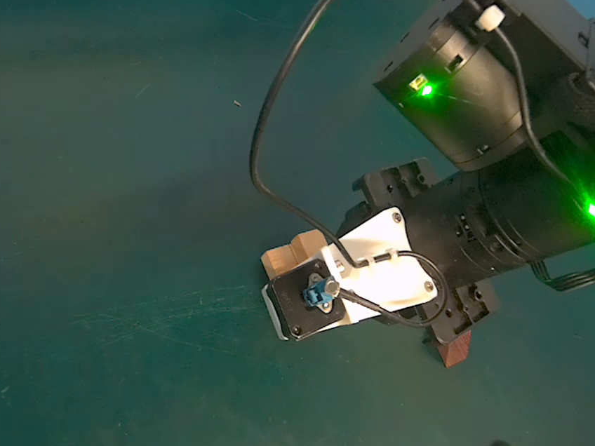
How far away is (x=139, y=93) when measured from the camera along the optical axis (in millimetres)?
431

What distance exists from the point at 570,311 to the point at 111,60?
1.845 feet

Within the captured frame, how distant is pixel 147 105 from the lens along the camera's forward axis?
16.87 inches

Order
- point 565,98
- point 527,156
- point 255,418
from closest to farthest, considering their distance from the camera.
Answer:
1. point 565,98
2. point 527,156
3. point 255,418

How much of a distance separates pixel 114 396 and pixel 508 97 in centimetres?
29.0

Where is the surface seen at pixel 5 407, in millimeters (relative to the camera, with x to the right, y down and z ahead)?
(-189, 110, 285)

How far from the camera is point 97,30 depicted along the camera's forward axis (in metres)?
0.44

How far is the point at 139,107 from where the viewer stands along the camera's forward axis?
424 millimetres

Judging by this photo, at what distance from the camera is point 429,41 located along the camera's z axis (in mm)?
195

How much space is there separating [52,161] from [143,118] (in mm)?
92

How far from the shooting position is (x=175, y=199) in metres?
0.40

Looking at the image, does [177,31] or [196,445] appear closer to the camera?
[196,445]

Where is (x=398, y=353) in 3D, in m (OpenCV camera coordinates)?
(0.087, 0.110, 0.450)

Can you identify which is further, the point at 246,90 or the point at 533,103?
the point at 246,90

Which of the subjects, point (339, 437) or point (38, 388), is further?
point (339, 437)

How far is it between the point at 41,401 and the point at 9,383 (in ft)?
0.08

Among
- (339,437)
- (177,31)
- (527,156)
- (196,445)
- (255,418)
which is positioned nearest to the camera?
(527,156)

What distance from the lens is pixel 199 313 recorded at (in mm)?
373

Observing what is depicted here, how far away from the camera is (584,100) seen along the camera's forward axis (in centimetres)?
18.7

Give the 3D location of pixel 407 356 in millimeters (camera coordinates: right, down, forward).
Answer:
(95, 113, 453)

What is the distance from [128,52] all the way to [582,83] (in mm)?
390

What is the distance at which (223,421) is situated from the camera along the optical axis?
0.35m

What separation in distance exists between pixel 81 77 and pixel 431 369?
40.9cm
